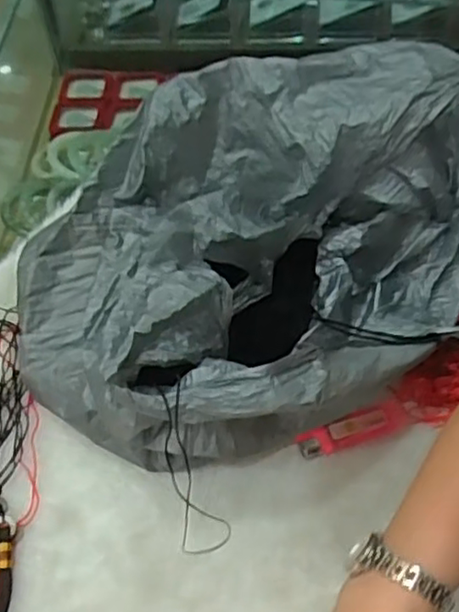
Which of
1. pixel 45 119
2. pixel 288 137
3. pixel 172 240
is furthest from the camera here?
pixel 45 119

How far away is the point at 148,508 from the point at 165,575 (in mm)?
47

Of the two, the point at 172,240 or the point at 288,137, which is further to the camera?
the point at 288,137

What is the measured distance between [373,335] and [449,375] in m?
0.082

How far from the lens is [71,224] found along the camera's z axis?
17.47 inches

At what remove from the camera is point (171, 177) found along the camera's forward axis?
1.454 feet

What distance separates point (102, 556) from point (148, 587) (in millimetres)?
37

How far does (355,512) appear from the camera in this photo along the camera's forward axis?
1.345 ft

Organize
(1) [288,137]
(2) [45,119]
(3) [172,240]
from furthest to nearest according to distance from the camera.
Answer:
1. (2) [45,119]
2. (1) [288,137]
3. (3) [172,240]

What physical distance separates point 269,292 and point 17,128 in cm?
50.2

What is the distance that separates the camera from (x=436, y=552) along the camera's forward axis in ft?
0.975

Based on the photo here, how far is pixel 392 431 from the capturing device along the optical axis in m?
0.449

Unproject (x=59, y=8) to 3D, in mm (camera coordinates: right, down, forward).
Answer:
(-191, -332, 835)

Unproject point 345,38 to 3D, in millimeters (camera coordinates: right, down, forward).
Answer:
(149, -325, 868)

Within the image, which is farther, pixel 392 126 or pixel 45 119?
pixel 45 119

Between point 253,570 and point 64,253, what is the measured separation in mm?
242

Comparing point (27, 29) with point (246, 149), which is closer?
point (246, 149)

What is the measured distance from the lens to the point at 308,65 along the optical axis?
0.426m

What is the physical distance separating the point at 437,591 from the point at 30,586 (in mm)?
249

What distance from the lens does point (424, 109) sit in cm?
41.4

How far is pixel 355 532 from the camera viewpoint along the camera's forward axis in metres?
0.403

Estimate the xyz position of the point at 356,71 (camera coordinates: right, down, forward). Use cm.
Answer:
(8.1, -14.2, 42.7)

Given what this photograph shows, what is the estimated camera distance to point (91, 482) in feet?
1.415
